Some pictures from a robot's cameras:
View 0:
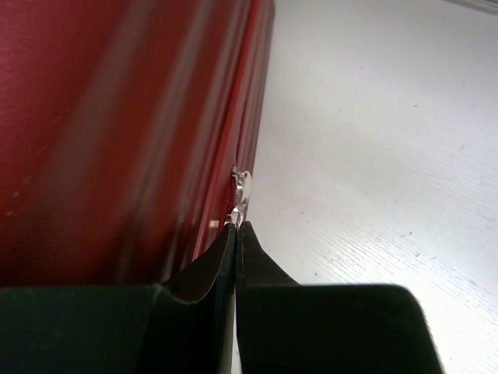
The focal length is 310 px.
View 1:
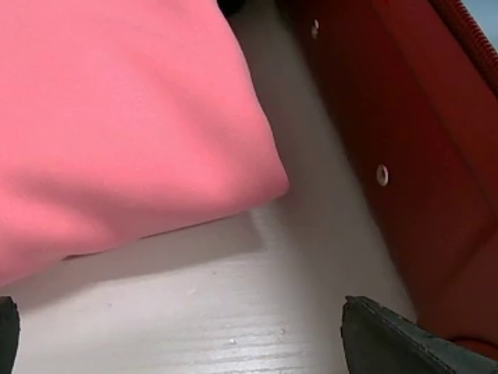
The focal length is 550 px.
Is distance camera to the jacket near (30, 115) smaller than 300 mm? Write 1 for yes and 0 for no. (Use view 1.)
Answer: 1
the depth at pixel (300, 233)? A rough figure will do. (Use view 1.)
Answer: approximately 264 mm
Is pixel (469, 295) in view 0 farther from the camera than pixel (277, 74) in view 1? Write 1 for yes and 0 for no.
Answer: 0
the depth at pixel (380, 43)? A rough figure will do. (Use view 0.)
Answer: approximately 358 mm
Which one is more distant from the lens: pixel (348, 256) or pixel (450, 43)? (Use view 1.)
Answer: pixel (348, 256)
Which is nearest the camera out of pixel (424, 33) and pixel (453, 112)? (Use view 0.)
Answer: pixel (453, 112)
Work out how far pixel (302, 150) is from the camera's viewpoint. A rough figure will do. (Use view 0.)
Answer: approximately 310 mm
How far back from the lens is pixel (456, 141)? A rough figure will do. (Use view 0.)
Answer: approximately 292 mm
